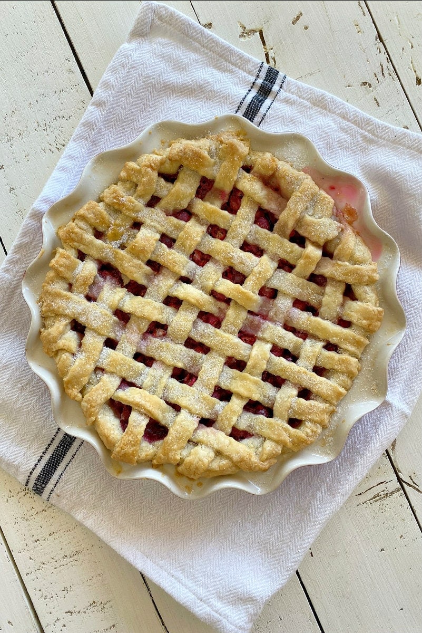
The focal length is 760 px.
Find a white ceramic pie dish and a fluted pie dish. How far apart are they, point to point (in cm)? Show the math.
White ceramic pie dish: pixel (370, 358), depth: about 56.4 cm
Fluted pie dish: pixel (212, 308), depth: about 55.8 cm
Difference across the image: about 12.2 cm
Depth difference = 56.4 - 55.8 = 0.6 cm
Total distance = sqrt(difference across the image^2 + depth difference^2) = sqrt(12.2^2 + 0.6^2) = 12.2 cm
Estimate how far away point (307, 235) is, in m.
0.552
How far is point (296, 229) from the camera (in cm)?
55.8
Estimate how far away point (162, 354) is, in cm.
55.2
